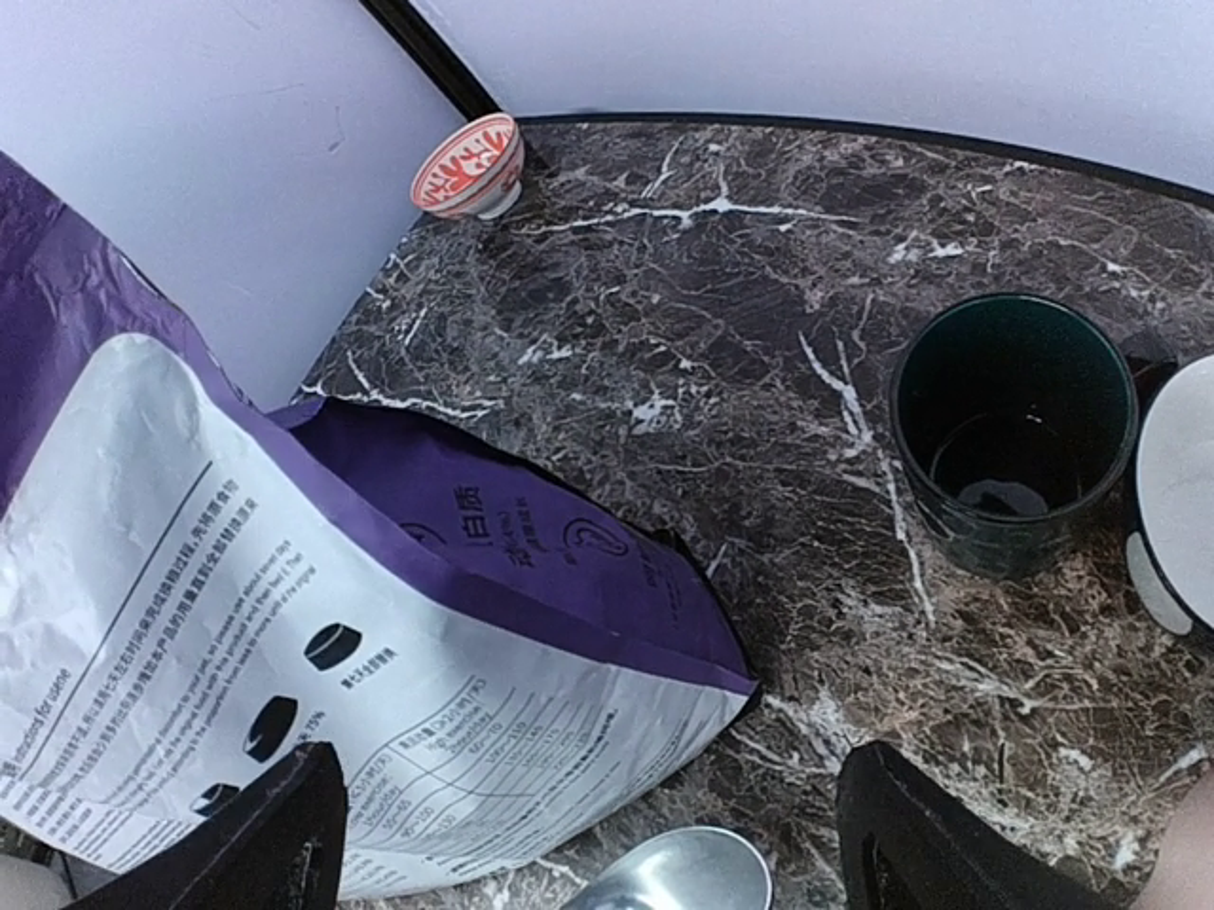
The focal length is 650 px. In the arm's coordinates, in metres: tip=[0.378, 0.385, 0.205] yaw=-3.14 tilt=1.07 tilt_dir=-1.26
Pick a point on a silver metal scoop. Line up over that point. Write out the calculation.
Silver metal scoop: pixel (693, 867)
Going straight down, the gripper lands at: (815, 789)
Offset right in the image: about -0.036 m
Offset up in the image: about -0.026 m
Image right, in the arm's axes = (cos(yaw), sin(yaw)) = (cos(-3.14), sin(-3.14)) = (-1.000, -0.002)
Image up, in the arm's axes = (-sin(yaw), cos(yaw)) = (0.002, -1.000)
Move = offset right * image right + offset up * image up = -0.036 * (-1.000, -0.002) + (-0.026) * (0.002, -1.000) = (0.036, 0.026) m
Goal = tip + move = (0.378, 0.385) + (0.036, 0.026) = (0.414, 0.411) m
Distance to move = sqrt(0.036^2 + 0.026^2) = 0.044 m
Lined up already (within 0.02 m)? 0.044 >= 0.02, so no
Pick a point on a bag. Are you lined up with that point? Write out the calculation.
Bag: pixel (234, 586)
Going straight down, the gripper lands at: (815, 789)
Offset right in the image: about -0.066 m
Offset up in the image: about 0.034 m
Image right, in the arm's axes = (cos(yaw), sin(yaw)) = (cos(-3.14), sin(-3.14)) = (-1.000, -0.002)
Image up, in the arm's axes = (-sin(yaw), cos(yaw)) = (0.002, -1.000)
Move = offset right * image right + offset up * image up = -0.066 * (-1.000, -0.002) + 0.034 * (0.002, -1.000) = (0.066, -0.034) m
Goal = tip + move = (0.378, 0.385) + (0.066, -0.034) = (0.444, 0.351) m
Distance to move = sqrt(0.066^2 + (-0.034)^2) = 0.074 m
Lined up (within 0.02 m)? 0.074 >= 0.02, so no
